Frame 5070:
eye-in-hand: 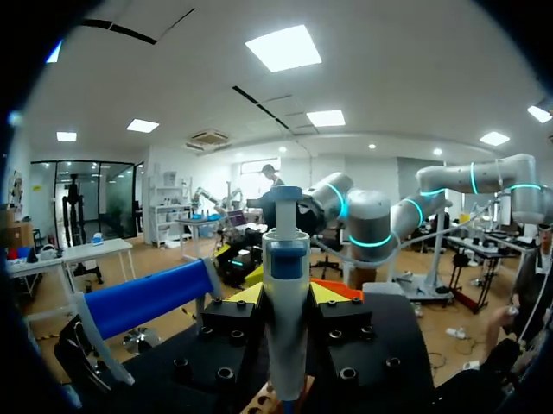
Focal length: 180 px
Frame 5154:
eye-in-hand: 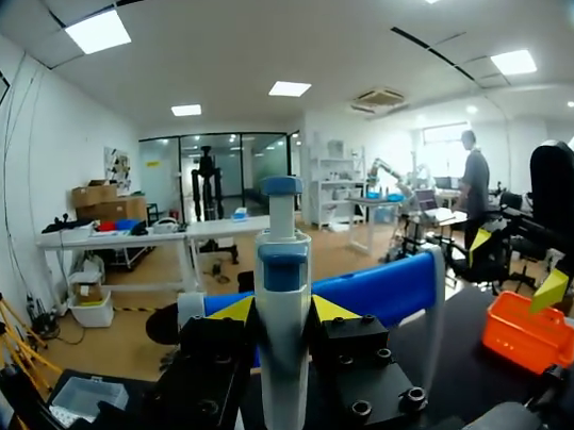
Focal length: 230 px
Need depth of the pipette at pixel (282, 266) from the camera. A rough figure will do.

9 cm

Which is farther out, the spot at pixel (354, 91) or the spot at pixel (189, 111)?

The spot at pixel (189, 111)

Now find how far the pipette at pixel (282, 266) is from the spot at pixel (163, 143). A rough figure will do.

619 cm

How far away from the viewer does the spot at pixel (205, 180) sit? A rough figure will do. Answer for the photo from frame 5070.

519 cm

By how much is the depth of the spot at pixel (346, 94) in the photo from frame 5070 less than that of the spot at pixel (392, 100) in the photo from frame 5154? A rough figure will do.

150 cm

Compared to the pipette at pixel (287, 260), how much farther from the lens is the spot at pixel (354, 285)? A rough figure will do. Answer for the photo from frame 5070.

214 cm

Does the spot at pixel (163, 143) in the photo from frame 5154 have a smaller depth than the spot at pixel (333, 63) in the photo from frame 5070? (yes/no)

No

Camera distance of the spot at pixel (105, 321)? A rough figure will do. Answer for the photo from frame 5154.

128 cm

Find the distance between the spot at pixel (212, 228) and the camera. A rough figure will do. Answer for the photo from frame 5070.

485 cm

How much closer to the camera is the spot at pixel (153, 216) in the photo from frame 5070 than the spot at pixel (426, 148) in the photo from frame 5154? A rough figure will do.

160 cm

